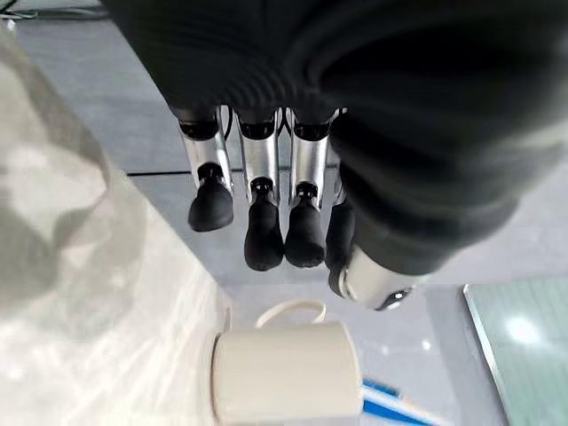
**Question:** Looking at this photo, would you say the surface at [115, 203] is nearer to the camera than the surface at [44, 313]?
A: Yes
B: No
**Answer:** B

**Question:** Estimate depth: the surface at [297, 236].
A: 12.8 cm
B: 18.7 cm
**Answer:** A

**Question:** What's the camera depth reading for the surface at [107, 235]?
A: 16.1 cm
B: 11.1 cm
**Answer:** B

